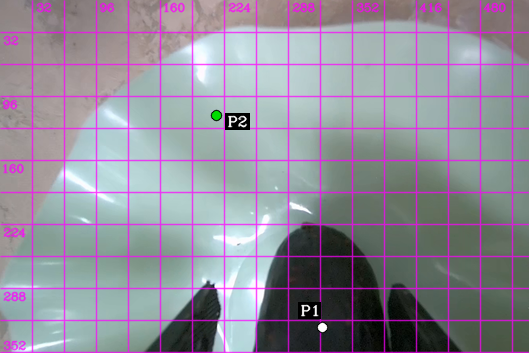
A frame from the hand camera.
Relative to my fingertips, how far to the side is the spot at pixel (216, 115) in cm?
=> 3.1 left
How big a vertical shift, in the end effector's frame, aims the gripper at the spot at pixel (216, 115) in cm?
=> 5.4 up
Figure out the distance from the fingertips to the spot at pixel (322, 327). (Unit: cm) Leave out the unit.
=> 1.8
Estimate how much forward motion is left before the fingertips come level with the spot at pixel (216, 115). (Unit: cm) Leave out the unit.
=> 3.4
